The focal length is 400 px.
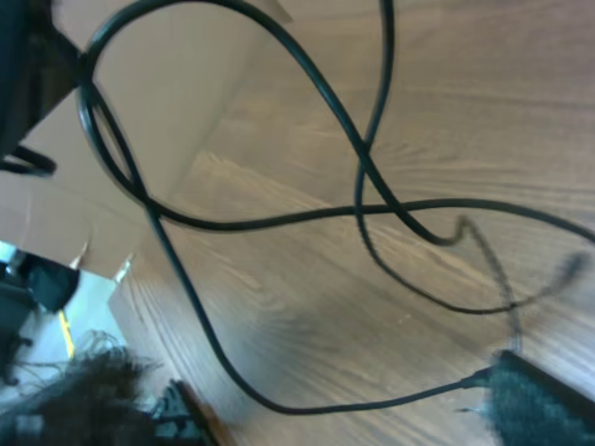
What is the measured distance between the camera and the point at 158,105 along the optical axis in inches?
36.03

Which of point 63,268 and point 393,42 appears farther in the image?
point 63,268

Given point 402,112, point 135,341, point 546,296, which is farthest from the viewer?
point 135,341

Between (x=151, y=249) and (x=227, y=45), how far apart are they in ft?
1.680

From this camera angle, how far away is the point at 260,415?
53.1cm

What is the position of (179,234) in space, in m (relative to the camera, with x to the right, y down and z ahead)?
(-0.254, 0.025, 0.885)

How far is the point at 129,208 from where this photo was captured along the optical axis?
0.946 metres

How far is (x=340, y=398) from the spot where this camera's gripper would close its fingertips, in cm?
40.9

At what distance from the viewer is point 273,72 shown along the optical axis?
0.917m

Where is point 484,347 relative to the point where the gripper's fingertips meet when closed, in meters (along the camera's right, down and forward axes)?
(0.178, 0.088, 0.289)

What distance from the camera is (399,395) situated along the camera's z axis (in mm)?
420

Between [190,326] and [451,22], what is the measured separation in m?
0.659

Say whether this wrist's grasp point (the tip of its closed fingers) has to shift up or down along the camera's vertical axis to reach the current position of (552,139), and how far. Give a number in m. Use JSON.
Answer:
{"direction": "up", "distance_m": 0.126}

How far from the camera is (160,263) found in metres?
0.883

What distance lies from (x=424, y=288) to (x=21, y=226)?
789 millimetres

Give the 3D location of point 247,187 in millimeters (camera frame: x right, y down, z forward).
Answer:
(-95, -68, 784)

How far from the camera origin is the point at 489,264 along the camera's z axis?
414mm

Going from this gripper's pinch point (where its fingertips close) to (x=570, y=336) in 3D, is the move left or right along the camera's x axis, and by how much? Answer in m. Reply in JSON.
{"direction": "right", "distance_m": 0.237}

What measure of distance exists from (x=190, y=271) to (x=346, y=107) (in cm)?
42.7

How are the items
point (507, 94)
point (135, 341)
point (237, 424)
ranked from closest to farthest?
1. point (507, 94)
2. point (237, 424)
3. point (135, 341)

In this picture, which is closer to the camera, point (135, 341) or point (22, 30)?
point (22, 30)

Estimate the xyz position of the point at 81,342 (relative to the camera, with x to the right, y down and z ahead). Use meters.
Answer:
(-1.432, 0.795, 2.738)

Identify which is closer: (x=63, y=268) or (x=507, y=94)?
(x=507, y=94)

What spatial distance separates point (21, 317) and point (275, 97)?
11.600 ft

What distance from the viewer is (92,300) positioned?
9.533 feet

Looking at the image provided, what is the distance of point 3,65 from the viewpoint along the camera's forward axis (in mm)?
126

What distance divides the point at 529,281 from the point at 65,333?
3.282 metres
